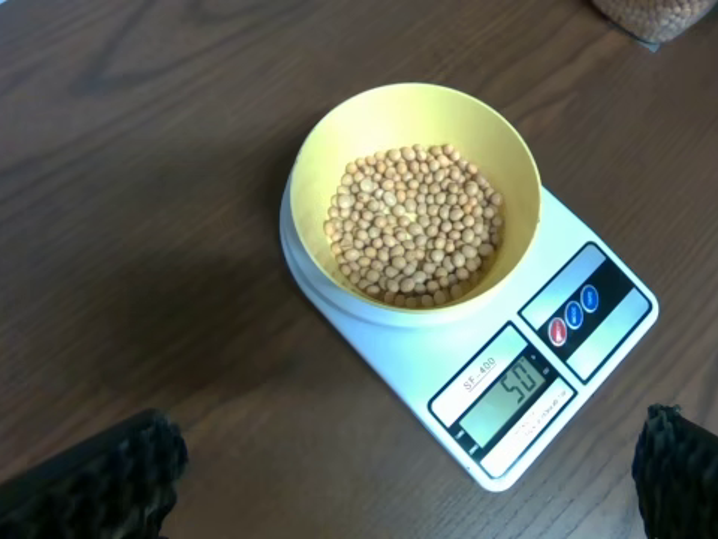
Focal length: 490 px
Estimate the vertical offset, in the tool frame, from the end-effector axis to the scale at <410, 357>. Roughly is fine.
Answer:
0.09 metres down
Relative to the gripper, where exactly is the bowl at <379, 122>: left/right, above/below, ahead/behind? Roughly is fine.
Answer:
0.02 metres left, 0.03 metres up, 0.20 metres forward
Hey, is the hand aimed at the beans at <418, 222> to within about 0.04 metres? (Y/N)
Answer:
Y
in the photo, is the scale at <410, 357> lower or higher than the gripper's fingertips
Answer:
higher
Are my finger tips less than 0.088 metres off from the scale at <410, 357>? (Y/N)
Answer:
N
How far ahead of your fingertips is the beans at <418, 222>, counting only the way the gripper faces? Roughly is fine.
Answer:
0.19 metres
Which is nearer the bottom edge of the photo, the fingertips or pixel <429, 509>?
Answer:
pixel <429, 509>
